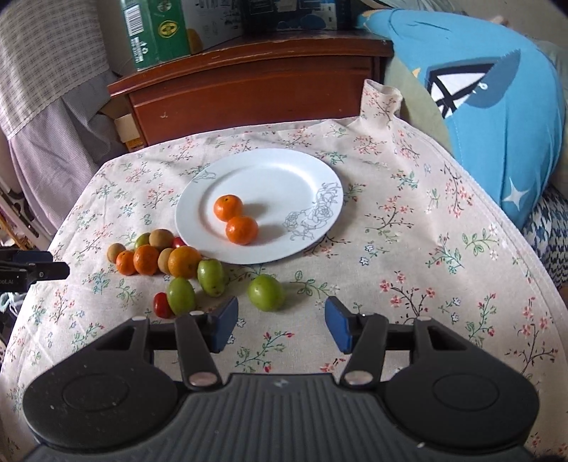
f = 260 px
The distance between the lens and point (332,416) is 4cm.
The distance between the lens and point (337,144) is 39cm.
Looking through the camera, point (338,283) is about 24cm away.
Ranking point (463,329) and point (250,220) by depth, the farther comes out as point (250,220).
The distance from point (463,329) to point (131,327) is 24cm.
